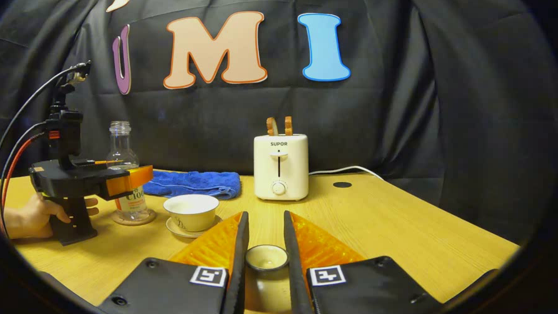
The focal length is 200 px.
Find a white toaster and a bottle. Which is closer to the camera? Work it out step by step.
White toaster: at (280, 150), depth: about 43.1 cm
Bottle: at (133, 209), depth: about 26.8 cm
Depths: 26.8 < 43.1
Closer to the camera: bottle
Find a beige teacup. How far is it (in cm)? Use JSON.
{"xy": [191, 208], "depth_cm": 28.2}
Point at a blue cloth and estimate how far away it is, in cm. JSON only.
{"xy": [172, 183], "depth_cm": 49.1}
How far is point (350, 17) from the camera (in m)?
0.619
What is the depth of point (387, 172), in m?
0.625
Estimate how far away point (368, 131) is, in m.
0.621
